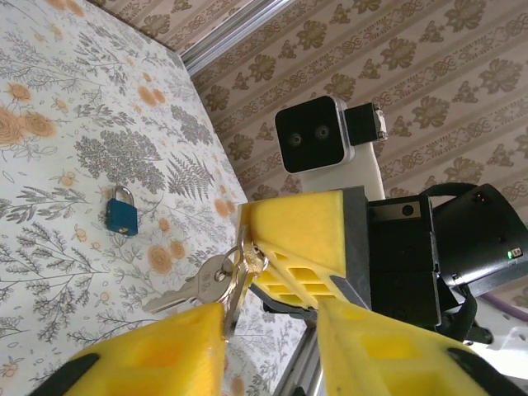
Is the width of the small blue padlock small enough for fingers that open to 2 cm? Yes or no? no
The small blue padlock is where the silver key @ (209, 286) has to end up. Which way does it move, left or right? left
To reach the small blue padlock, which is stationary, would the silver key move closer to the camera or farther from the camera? farther
